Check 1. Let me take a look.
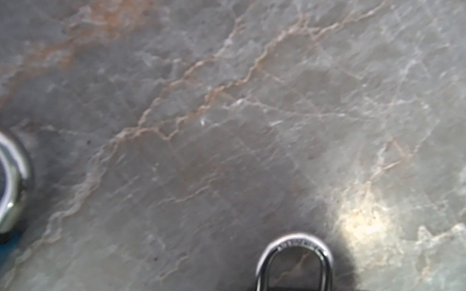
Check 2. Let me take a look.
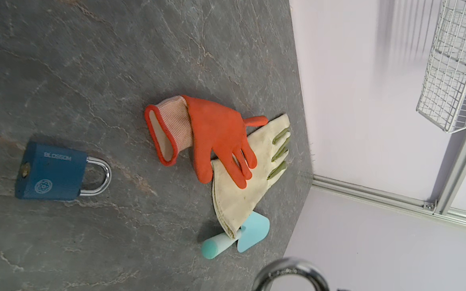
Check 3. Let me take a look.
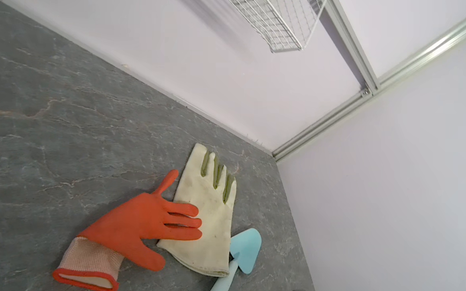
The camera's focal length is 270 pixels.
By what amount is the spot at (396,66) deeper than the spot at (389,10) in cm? Close to 14.9 cm.
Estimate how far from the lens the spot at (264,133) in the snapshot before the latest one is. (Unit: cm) It's about 48.9 cm away.
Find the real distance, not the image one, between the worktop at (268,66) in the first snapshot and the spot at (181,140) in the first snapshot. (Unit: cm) Estimated: 3.6 cm.
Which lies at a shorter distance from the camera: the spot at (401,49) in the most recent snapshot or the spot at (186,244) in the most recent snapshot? The spot at (186,244) in the most recent snapshot sits closer.
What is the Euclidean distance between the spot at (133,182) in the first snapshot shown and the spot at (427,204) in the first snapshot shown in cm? About 10.2 cm, straight-line.
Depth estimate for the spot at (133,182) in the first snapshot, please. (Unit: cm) Depth: 9.5 cm.
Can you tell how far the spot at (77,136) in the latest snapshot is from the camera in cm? Approximately 42.6 cm.
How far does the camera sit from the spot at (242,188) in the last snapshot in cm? The spot at (242,188) in the last snapshot sits about 66.7 cm away.
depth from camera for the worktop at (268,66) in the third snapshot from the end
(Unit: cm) About 8.5 cm.
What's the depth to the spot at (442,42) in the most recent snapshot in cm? 67.7 cm, roughly.
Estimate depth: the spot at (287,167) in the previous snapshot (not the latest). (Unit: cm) I'd estimate 64.9 cm.
